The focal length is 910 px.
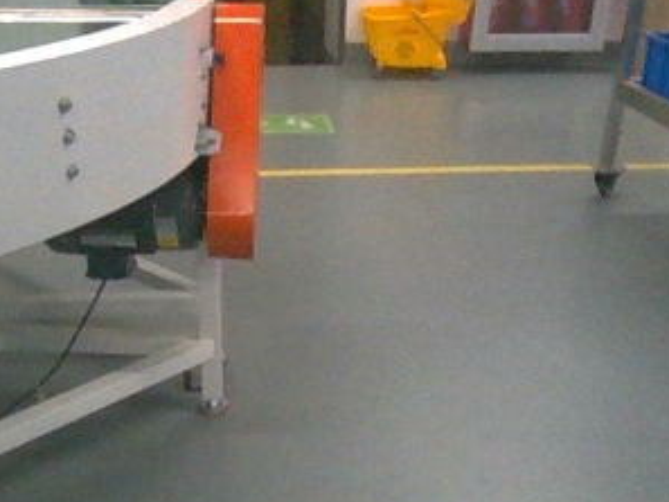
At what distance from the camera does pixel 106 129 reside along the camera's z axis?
1269mm

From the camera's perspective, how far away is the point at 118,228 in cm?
158.3

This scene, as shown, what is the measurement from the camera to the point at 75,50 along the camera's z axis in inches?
46.93

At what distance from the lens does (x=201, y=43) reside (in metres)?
1.531

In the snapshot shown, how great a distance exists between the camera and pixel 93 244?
159.3cm

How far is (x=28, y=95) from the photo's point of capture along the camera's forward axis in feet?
3.740
